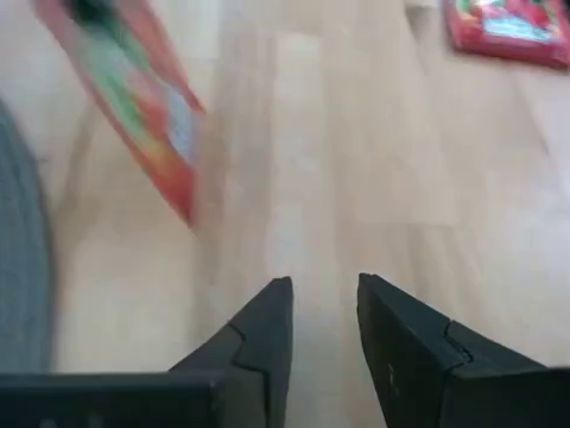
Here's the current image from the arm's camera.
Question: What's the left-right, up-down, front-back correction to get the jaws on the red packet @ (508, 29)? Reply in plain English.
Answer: Shift 3.9 in right, 3.1 in up and 4.4 in forward.

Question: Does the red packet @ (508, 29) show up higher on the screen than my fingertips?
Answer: Yes.

